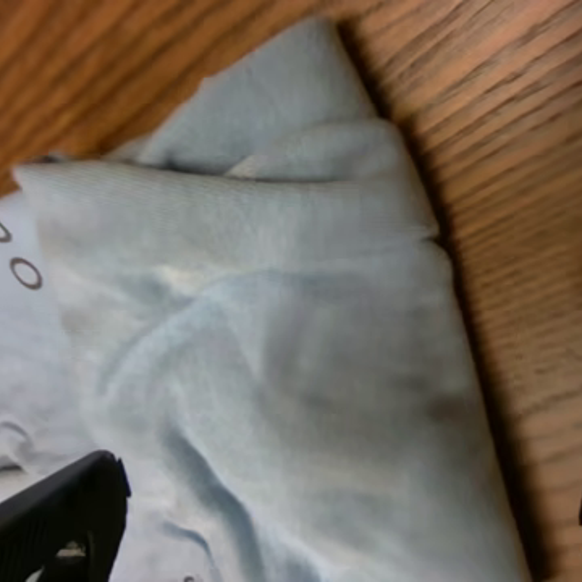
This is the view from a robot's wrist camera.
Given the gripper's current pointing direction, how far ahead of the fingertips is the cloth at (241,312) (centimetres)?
5.3 centimetres.

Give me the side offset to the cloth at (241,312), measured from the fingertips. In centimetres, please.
3.0 centimetres to the left.

